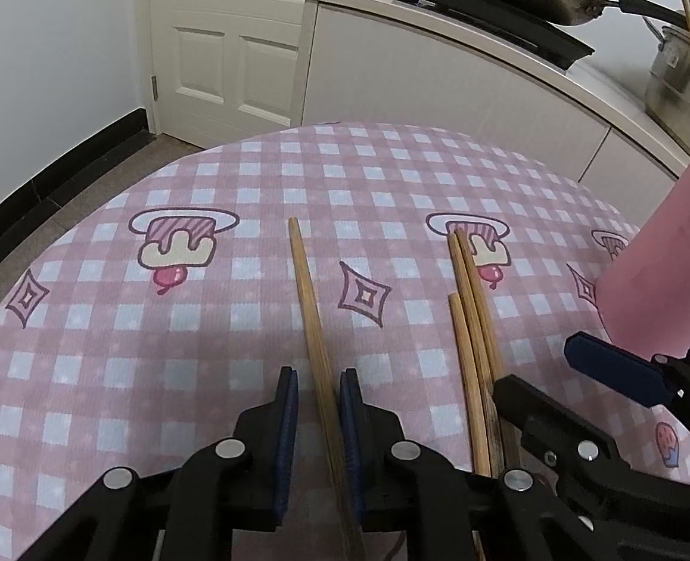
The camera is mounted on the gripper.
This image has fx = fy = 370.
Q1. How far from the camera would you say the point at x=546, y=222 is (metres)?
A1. The depth is 0.217 metres.

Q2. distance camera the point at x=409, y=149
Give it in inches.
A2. Looks like 9.3 inches.

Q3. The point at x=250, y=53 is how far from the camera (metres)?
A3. The depth is 0.953 metres.

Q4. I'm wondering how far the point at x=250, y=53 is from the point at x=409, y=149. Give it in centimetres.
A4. Approximately 99.9 centimetres.

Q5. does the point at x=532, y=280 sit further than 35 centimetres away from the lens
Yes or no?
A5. No

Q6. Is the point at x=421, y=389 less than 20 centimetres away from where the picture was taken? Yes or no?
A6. Yes

